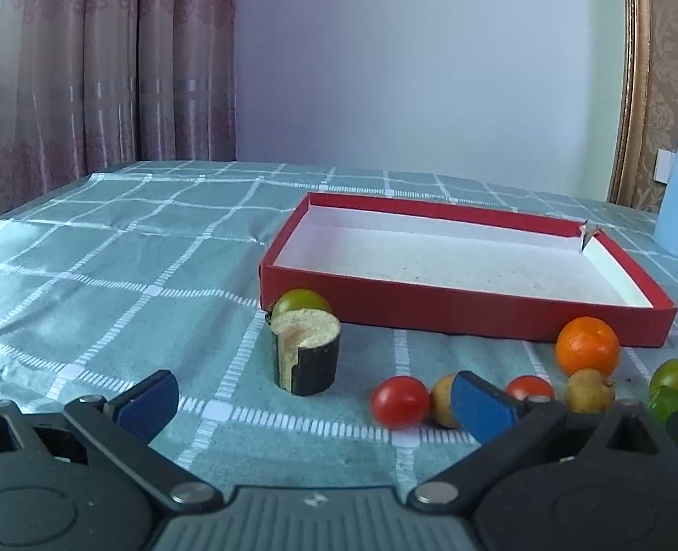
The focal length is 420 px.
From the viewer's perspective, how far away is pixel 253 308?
276 mm

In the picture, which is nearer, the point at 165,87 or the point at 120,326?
the point at 120,326

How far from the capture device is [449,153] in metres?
1.169

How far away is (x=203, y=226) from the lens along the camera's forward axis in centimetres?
40.7

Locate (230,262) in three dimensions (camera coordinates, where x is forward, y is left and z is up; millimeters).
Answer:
(336, 90, 11)

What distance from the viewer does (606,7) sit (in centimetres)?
81.7

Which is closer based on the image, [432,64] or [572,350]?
[572,350]

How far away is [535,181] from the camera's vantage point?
1.108m

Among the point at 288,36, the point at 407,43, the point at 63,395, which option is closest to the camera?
the point at 63,395

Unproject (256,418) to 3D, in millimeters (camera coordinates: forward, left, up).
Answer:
(186, 39, -68)

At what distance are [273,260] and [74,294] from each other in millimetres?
157

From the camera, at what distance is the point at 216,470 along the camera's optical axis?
154 millimetres

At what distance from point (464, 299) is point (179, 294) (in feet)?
0.640

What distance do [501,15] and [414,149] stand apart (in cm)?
49.8

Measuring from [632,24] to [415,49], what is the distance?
2.144 ft

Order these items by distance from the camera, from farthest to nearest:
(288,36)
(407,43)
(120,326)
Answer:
(288,36) → (407,43) → (120,326)

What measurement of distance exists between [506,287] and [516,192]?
409mm

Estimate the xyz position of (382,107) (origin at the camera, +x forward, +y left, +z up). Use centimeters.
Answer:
(118.1, -13.5, 50.5)

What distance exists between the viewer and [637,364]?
23.6 cm

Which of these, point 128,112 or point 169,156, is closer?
point 128,112

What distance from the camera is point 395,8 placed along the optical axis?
1.044 metres

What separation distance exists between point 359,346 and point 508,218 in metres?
0.260

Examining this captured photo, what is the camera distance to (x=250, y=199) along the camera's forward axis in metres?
0.505
